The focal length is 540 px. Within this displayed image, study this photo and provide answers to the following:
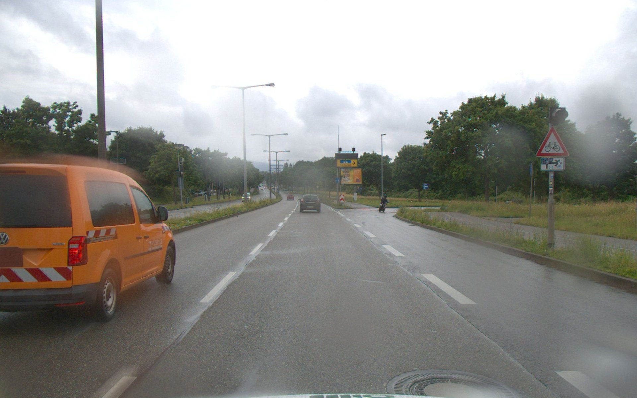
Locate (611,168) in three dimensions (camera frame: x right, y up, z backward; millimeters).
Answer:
(36354, 3270, -67572)

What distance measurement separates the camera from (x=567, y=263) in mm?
11669

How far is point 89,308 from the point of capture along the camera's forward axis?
4765 millimetres

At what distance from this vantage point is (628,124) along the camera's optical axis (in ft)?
235

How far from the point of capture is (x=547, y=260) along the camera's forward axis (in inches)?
525

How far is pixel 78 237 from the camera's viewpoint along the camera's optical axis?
219 inches

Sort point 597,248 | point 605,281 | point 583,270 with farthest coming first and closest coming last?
1. point 597,248
2. point 583,270
3. point 605,281

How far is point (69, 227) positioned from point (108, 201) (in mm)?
1283

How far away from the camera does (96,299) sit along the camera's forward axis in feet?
19.6

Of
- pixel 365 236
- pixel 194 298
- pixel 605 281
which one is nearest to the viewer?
pixel 194 298

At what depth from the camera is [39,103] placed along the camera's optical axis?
57.1m

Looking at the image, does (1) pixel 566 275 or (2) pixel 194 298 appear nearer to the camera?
(2) pixel 194 298

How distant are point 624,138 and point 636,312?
71485 millimetres

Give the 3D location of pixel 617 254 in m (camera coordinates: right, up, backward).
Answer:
(5.76, -1.10, -10.51)

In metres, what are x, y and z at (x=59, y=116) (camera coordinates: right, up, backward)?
(-28.60, 8.15, -58.06)

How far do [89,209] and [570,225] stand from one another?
19449 mm

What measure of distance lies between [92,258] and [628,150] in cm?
7899

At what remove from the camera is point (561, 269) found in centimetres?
1110

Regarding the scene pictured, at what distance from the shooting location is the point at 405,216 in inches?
1296

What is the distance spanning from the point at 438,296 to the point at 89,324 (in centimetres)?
474

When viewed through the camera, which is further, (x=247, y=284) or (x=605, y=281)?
(x=605, y=281)

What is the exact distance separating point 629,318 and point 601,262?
4573mm

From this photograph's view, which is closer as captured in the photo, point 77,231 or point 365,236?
point 77,231
